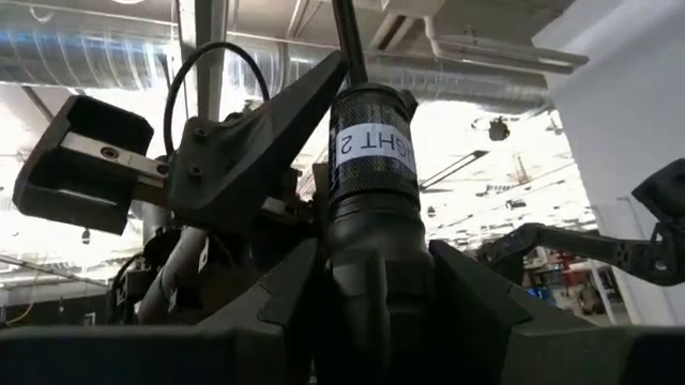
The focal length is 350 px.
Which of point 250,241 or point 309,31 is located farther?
point 309,31

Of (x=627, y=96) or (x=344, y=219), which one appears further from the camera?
(x=627, y=96)

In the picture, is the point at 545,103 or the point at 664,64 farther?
the point at 545,103

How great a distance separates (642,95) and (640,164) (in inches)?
19.45

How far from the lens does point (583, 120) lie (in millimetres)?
2833

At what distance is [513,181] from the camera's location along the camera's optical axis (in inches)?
165.88

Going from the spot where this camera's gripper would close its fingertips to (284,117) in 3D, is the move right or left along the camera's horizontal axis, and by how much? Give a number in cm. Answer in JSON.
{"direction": "left", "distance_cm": 3.7}

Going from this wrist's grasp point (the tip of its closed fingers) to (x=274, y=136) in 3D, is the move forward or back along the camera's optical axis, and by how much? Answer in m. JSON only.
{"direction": "forward", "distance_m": 0.042}

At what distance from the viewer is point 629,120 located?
2.52m

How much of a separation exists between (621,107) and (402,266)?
3.31 m

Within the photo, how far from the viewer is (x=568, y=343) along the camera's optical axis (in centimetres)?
5.1

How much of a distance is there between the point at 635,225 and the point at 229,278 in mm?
3097

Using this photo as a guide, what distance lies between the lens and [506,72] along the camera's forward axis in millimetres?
2869

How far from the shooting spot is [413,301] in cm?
8.0

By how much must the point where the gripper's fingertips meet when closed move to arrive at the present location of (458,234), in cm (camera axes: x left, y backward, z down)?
(-153.6, -462.0, 52.2)

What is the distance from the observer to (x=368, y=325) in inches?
3.06

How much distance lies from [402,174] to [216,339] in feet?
0.24

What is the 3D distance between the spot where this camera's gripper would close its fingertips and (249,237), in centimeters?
9.0

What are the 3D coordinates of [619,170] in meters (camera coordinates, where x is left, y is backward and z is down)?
(-2.047, -2.563, -0.184)

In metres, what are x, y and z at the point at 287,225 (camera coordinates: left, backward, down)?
(0.031, -0.185, 0.016)

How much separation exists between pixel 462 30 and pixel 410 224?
306.4 cm

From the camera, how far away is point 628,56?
2547mm

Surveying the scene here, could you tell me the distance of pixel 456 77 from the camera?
2.69 metres

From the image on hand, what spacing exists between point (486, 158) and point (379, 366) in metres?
4.29

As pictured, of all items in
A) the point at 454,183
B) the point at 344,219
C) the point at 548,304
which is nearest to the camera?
the point at 548,304

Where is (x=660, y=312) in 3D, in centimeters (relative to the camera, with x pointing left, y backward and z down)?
(-223.1, -242.7, 83.3)

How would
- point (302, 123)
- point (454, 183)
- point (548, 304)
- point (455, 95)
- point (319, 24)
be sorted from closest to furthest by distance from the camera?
point (548, 304), point (302, 123), point (319, 24), point (455, 95), point (454, 183)
